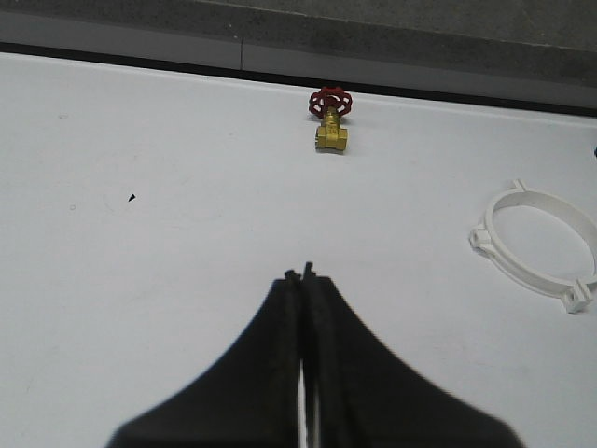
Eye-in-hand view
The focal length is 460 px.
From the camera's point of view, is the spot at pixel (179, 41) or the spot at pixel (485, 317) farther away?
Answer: The spot at pixel (179, 41) is farther.
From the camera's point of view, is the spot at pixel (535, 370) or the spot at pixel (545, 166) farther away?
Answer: The spot at pixel (545, 166) is farther.
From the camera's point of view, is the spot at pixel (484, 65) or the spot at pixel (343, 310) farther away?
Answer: The spot at pixel (484, 65) is farther.
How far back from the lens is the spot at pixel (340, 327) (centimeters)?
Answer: Looks like 9.5cm.
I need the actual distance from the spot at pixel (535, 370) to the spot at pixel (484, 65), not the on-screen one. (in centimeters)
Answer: roughly 38.4cm
